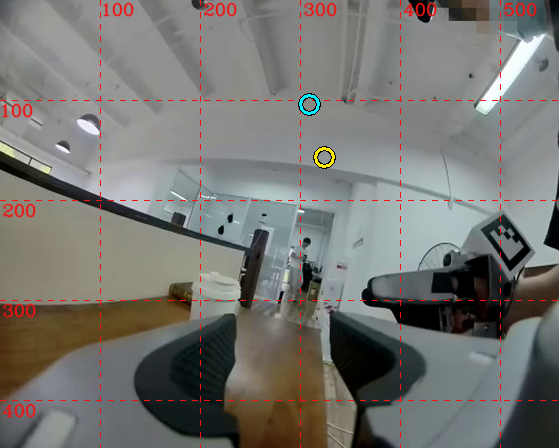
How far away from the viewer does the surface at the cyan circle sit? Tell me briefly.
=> It's roughly 7 ft from the lens.
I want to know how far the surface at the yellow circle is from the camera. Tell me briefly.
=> The depth is 6 ft.
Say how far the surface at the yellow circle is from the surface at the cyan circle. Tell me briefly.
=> approx 4 ft
